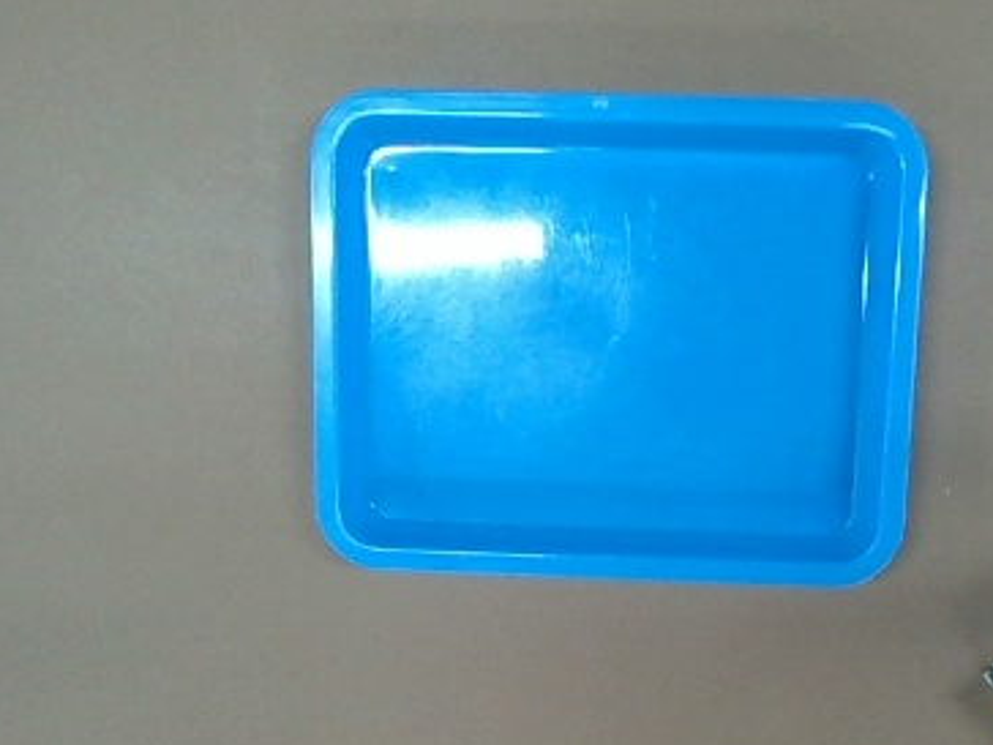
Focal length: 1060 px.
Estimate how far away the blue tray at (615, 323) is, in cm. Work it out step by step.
True size ≈ 33.4 cm
Edge pixels: (314, 326), (914, 346)
Size in pixels = √((914 - 314)² + (346 - 326)²) = 600 px
Distance = focal length × true size / size in pixels = 1060 × 33.4 / 600 = 59.0 cm
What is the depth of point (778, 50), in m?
0.585
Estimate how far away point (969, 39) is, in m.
0.581
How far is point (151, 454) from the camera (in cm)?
63.0
